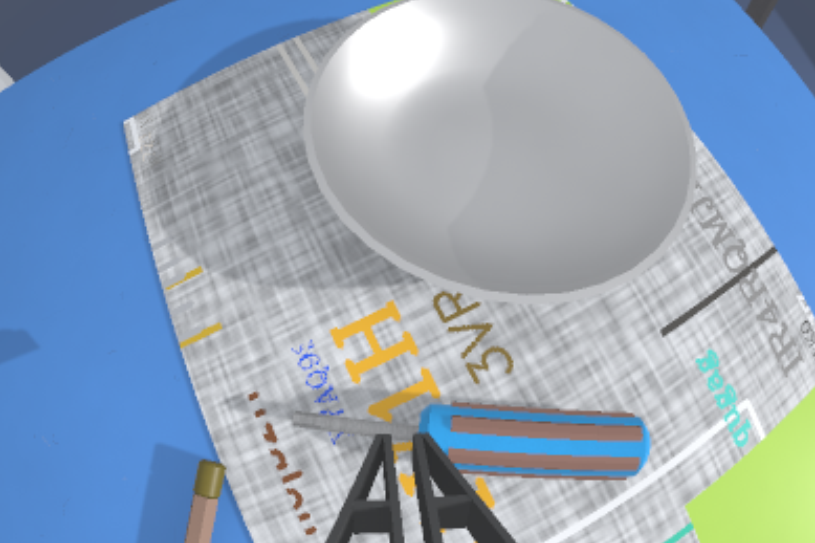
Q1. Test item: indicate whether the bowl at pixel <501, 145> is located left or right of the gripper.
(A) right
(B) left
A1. A

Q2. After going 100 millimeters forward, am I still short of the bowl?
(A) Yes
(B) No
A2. A

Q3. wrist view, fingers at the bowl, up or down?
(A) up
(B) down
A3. A

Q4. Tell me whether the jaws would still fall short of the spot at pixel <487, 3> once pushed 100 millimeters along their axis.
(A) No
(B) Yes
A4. B

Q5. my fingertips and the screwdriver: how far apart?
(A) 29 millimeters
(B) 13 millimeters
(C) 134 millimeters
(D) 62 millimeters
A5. D

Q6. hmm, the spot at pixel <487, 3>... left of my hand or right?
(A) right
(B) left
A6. A

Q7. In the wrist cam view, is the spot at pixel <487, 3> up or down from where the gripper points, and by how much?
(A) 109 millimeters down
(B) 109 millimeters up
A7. B

